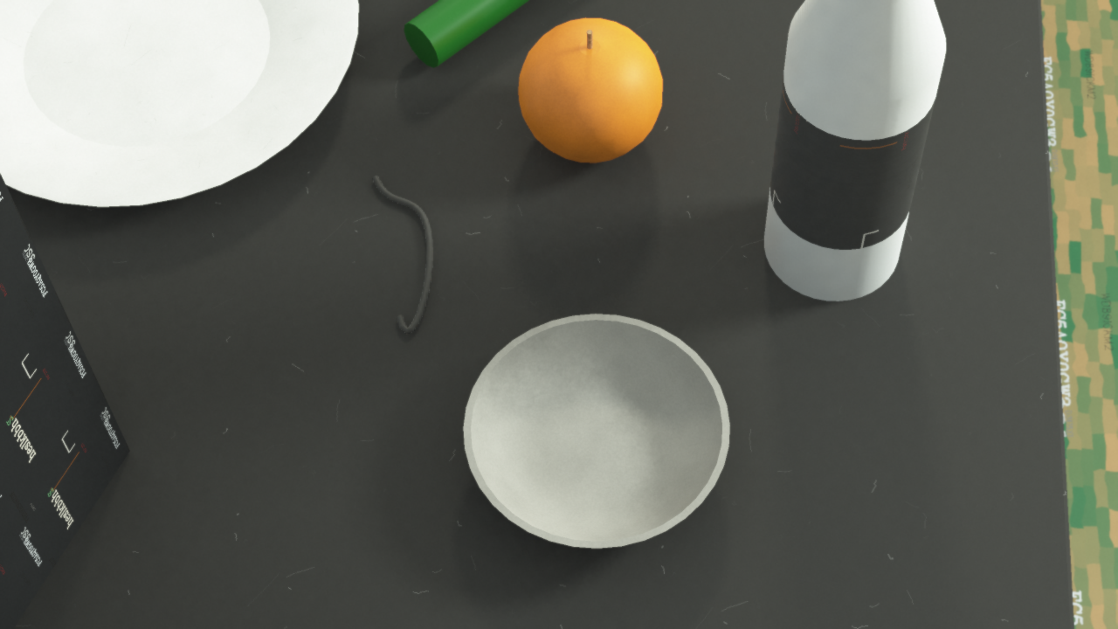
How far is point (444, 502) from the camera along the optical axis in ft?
2.522

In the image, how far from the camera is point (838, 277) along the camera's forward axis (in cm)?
80.0

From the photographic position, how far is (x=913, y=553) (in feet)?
2.465

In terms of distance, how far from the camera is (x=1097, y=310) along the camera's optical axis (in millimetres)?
1839

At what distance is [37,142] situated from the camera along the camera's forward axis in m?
0.861

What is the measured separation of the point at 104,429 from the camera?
2.477 feet

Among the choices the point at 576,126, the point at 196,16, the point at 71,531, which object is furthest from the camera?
the point at 196,16

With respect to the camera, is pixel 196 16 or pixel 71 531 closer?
pixel 71 531

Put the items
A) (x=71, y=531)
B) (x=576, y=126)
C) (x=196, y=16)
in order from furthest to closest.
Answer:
1. (x=196, y=16)
2. (x=576, y=126)
3. (x=71, y=531)

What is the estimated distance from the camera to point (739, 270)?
2.709 ft

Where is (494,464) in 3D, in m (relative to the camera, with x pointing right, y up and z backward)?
(-0.026, -0.061, -0.764)

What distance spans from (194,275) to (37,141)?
0.344 ft

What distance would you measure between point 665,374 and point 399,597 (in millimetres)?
145

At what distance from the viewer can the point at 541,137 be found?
834mm

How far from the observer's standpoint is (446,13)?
0.876 meters

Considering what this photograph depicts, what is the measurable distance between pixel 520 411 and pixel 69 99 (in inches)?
10.86

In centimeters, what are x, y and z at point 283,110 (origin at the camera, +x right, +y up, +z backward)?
(-12.7, 9.4, -86.3)

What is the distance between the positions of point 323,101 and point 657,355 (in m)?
0.202

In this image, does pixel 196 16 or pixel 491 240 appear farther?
pixel 196 16

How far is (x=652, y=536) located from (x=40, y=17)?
41.0 cm

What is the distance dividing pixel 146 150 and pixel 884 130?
34.8 centimetres

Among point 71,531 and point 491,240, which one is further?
point 491,240

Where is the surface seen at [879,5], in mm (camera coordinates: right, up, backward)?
(115, 111, -674)
